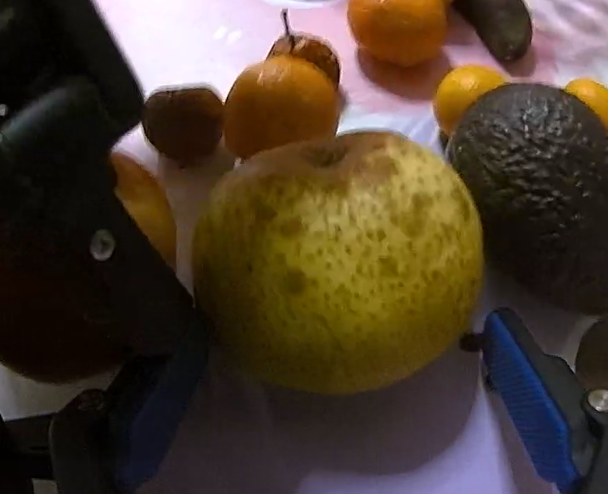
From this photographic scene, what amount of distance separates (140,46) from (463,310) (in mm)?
201

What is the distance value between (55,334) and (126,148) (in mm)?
102

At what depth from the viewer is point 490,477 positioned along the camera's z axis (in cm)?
10.8

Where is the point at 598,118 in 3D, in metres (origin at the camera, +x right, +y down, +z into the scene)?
(0.088, -0.037, 0.102)

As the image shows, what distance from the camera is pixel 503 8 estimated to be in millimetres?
174

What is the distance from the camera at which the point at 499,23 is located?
0.573 feet

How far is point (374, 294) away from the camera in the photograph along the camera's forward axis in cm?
8.0

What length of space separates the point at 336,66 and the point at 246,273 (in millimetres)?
115

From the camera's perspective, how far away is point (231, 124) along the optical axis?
143 millimetres

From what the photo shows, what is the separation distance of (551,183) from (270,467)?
0.110m

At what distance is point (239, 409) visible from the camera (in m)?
0.121

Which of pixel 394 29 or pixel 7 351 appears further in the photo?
pixel 394 29

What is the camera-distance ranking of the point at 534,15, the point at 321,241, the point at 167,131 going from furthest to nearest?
1. the point at 534,15
2. the point at 167,131
3. the point at 321,241

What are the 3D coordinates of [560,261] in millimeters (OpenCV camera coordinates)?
(67, 5, 98)

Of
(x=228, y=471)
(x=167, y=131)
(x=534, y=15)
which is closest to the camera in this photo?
(x=228, y=471)

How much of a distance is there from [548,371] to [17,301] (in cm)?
11.8

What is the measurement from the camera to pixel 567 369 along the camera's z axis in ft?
0.265

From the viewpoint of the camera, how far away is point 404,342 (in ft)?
0.274

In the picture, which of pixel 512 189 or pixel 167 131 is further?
pixel 167 131

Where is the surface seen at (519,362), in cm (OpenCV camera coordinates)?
(4.9, 2.8, 8.8)

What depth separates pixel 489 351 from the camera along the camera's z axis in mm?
109

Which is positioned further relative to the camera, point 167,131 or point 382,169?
point 167,131
